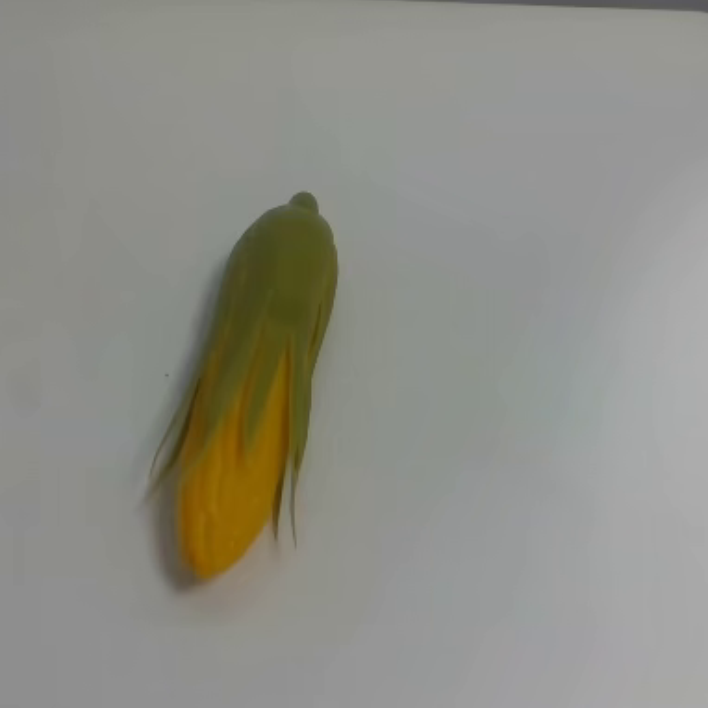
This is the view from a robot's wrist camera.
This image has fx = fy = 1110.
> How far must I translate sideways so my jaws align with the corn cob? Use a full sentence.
Seen from the wrist camera, the corn cob is offset from the fingertips by 2.2 inches to the left.
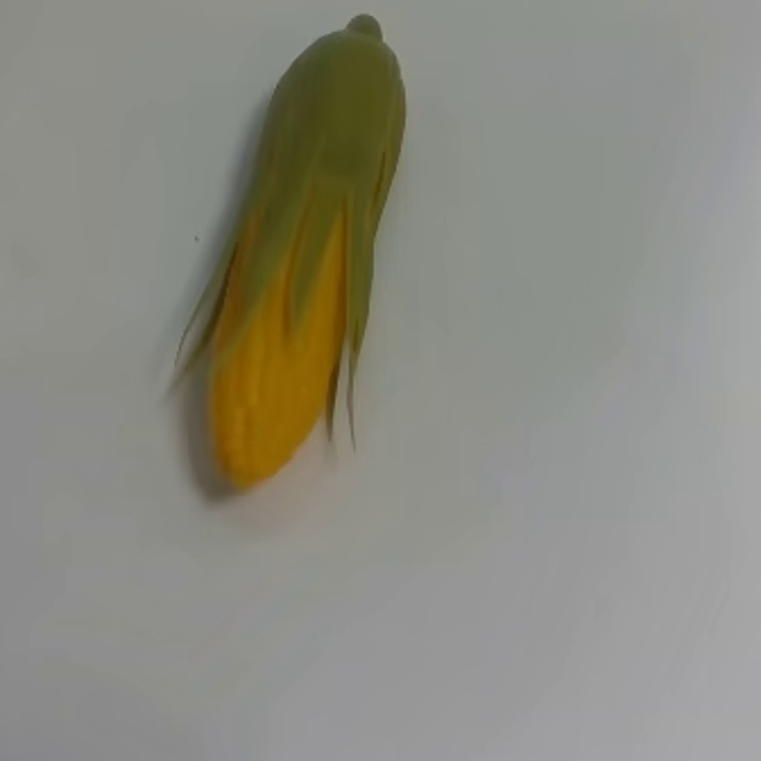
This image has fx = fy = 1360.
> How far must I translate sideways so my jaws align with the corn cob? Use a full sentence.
Seen from the wrist camera, the corn cob is offset from the fingertips by 2.2 inches to the left.
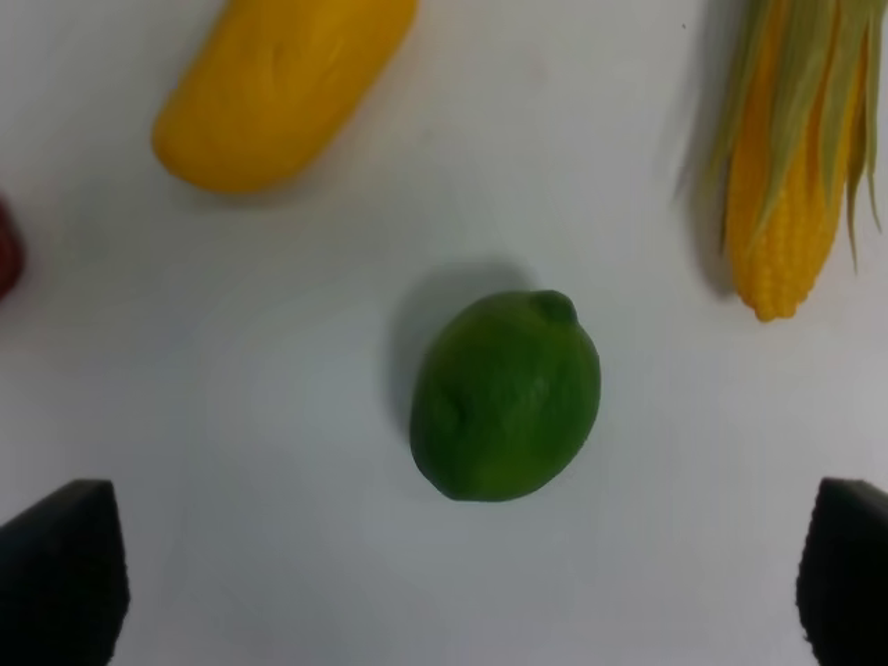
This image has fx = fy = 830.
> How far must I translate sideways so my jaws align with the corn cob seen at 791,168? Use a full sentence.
Seen from the wrist camera, the corn cob seen at 791,168 is offset from the fingertips by 4.1 inches to the right.
